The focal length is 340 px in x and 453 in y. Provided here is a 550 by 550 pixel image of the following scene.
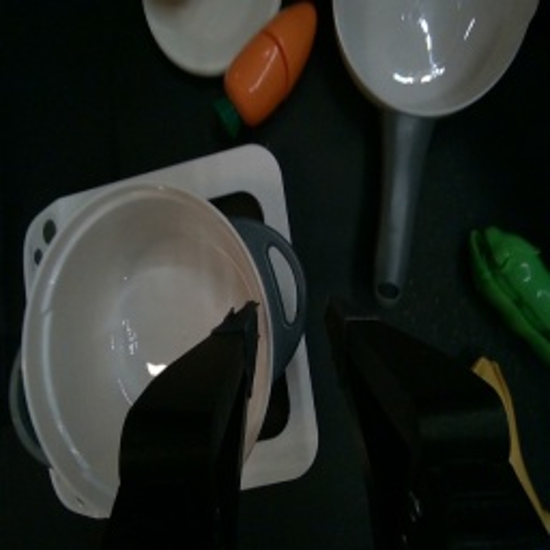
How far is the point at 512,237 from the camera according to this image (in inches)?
8.94

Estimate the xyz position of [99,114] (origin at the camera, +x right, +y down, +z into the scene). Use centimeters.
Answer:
(-14.4, -9.9, 27.5)

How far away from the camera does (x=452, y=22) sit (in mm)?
241

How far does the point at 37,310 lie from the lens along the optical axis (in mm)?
175

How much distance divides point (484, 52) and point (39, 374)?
0.32 m

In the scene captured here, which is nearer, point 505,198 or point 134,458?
point 134,458

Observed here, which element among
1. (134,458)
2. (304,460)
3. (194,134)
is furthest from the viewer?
(194,134)

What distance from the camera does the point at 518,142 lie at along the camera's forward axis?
25.1 centimetres

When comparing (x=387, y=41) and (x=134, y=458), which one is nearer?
(x=134, y=458)

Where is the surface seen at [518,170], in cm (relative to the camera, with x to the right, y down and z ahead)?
(18.3, -5.9, 25.0)

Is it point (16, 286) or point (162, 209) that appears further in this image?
point (16, 286)

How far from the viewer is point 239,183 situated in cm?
22.8

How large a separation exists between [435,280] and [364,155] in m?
0.09

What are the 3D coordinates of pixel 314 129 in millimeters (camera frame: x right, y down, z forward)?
(31, -85, 262)

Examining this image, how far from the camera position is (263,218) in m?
0.23

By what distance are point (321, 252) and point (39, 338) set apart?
0.18m

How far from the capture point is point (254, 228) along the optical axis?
0.561 ft

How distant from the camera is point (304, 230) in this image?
0.26m

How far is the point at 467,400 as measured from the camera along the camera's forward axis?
0.240ft

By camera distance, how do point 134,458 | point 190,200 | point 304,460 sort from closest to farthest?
1. point 134,458
2. point 190,200
3. point 304,460

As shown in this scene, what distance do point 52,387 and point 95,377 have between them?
0.02m

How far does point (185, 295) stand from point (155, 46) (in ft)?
0.55

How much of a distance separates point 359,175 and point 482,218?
0.09 meters
